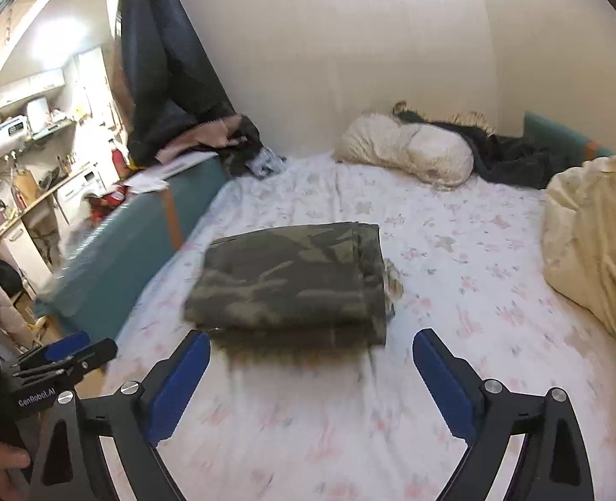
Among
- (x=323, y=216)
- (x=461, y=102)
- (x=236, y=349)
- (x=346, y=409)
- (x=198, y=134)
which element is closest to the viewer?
(x=346, y=409)

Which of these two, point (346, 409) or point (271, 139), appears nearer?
point (346, 409)

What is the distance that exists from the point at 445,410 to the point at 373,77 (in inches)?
53.91

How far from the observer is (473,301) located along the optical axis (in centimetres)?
34.9

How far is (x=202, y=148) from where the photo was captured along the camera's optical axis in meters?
0.884

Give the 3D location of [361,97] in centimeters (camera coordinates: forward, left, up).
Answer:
(113.0, -26.0, 75.4)

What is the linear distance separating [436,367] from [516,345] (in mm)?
315

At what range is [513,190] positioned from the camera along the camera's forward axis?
61.7cm

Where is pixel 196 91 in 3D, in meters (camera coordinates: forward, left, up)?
(0.891, 0.467, 0.669)

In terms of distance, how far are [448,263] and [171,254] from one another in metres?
0.686

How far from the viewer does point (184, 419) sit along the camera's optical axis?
0.908 feet

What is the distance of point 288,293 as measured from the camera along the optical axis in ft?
1.077

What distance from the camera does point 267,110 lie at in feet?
3.867

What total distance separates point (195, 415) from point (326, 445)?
17.8 cm

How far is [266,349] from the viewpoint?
0.359 m

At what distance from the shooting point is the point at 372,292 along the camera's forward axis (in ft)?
1.083

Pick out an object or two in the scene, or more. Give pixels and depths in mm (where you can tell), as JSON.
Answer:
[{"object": "pants", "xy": [291, 282], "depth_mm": 337}, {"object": "white pillow", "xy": [408, 149], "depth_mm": 810}, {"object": "cream duvet", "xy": [600, 240]}]

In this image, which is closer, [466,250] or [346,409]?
[346,409]
